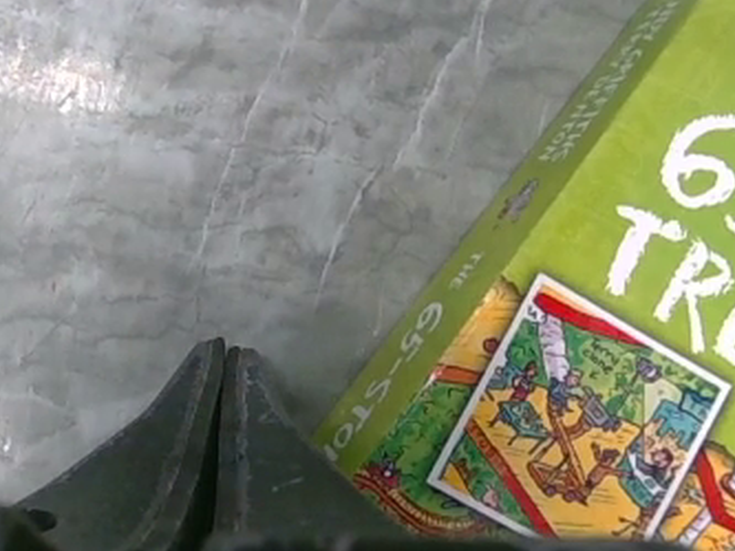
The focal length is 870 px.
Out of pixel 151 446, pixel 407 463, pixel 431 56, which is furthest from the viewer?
pixel 431 56

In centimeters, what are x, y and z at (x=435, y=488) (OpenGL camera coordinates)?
(1.0, -3.3, -13.8)

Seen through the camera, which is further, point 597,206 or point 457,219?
point 457,219

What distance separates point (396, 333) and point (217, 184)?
0.042 metres

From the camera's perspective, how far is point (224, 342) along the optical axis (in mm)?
147

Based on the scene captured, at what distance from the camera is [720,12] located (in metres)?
0.149

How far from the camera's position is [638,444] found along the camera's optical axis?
147 millimetres

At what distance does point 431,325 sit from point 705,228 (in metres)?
0.047

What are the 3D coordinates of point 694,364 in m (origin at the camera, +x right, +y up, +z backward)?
(0.053, -0.015, -0.149)

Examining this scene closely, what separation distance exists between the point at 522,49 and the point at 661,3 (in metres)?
0.025

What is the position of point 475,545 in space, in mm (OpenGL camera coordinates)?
(4, -11, -34)

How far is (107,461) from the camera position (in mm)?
91

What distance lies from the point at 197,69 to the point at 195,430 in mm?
73

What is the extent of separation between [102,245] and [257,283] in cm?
2.8

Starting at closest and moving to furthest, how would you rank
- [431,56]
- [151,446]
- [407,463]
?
[151,446] < [407,463] < [431,56]

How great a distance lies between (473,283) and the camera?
14.8 cm

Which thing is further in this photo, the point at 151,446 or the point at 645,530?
the point at 645,530

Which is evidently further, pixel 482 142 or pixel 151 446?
pixel 482 142

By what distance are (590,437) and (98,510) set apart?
9.0 centimetres

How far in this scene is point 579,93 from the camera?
16.7 centimetres

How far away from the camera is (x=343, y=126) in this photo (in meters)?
0.157

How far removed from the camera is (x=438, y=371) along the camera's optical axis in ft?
0.455

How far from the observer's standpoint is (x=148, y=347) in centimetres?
14.9
